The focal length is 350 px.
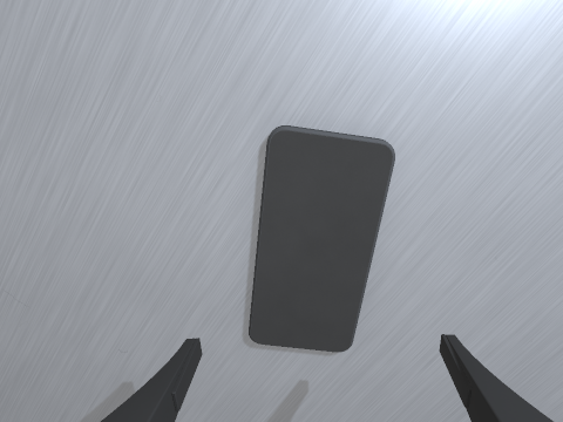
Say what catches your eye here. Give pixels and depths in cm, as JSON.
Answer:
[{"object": "phone", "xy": [317, 236], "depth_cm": 21.8}]

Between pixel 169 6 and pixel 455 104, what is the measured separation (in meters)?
0.161

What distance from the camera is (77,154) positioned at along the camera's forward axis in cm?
21.9

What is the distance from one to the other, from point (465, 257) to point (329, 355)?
122 millimetres

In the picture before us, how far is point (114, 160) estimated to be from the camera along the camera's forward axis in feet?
0.718

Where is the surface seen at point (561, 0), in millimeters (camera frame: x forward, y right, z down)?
(169, 144, -108)

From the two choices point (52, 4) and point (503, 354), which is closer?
point (52, 4)

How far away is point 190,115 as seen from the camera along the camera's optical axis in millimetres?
206

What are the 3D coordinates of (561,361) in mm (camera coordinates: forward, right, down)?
(251, 213, 115)

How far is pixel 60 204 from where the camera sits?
232 mm

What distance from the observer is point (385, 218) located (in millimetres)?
220

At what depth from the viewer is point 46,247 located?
0.801 feet

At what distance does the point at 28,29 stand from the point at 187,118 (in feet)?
0.290

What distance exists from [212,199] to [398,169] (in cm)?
11.5

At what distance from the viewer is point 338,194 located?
0.207 meters

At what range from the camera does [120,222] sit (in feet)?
0.766
